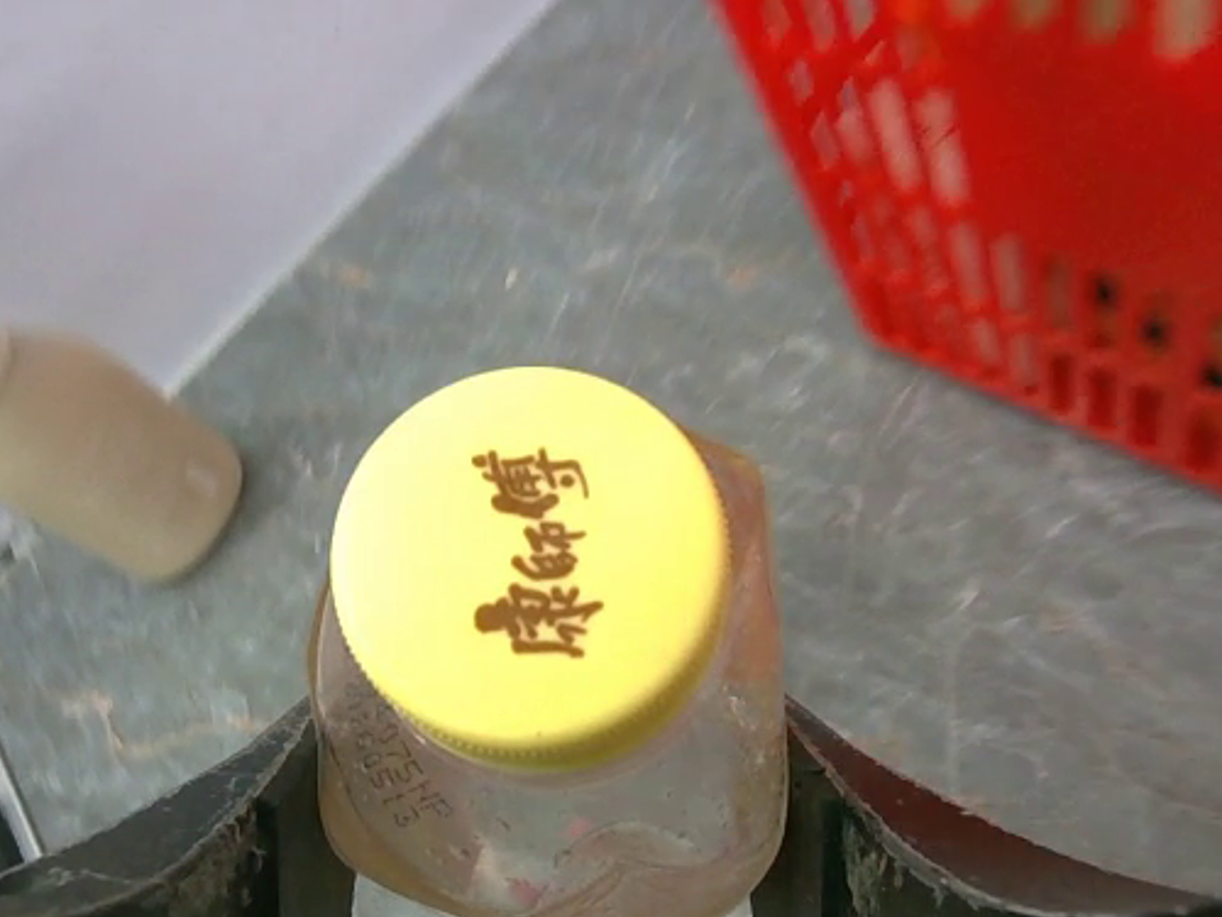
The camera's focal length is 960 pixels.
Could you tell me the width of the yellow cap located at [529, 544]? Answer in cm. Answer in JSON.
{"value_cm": 3.0}
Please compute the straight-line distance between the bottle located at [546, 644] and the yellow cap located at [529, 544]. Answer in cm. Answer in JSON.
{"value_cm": 0.7}
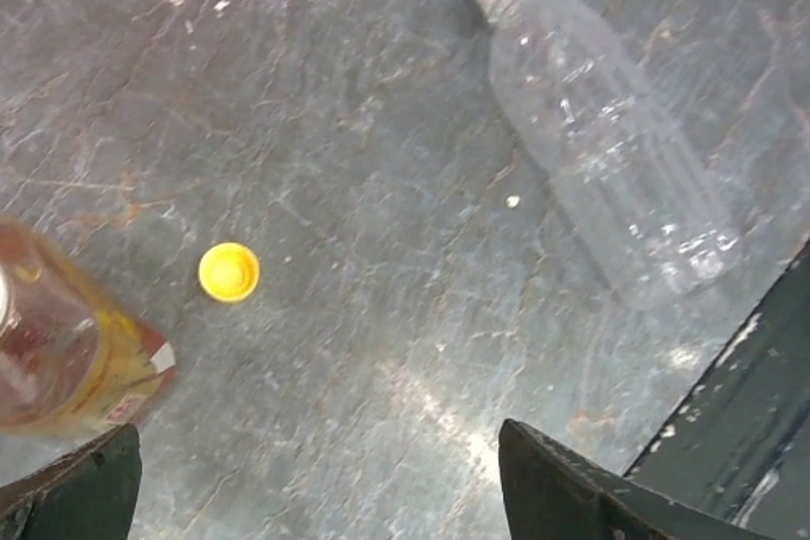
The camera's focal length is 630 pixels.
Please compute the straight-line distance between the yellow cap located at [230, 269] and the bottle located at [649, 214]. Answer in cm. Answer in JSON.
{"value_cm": 21.4}
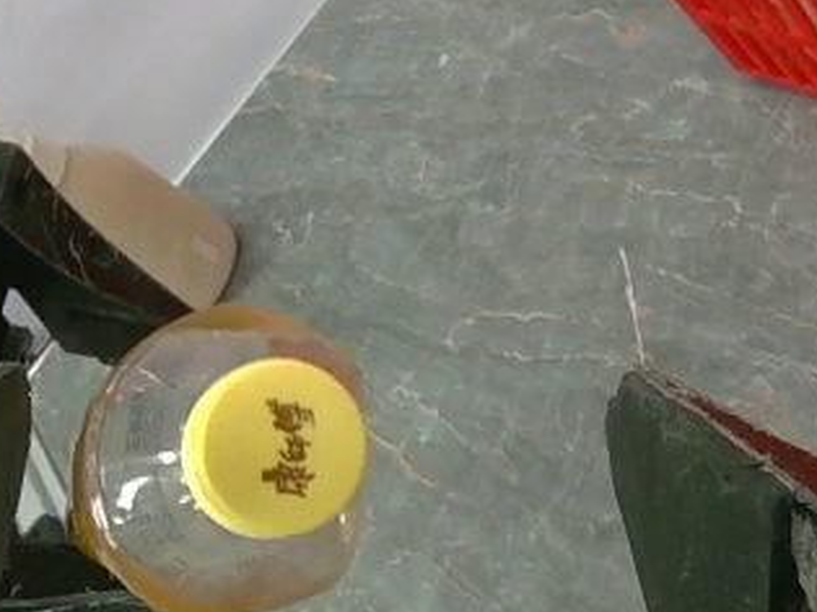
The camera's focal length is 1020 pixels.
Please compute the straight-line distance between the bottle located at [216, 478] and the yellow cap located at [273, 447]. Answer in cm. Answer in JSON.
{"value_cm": 1.1}
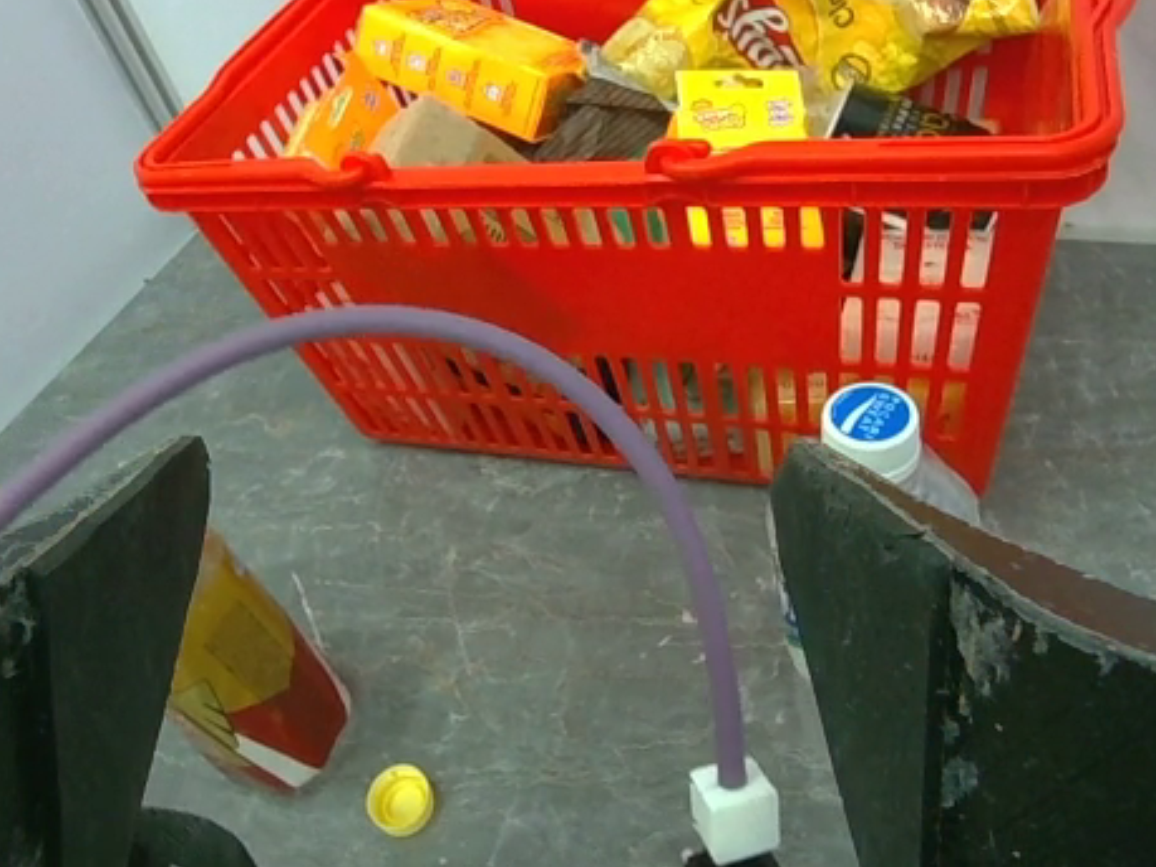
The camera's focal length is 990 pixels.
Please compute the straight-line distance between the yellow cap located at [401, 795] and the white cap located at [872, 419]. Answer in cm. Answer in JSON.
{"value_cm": 29.6}
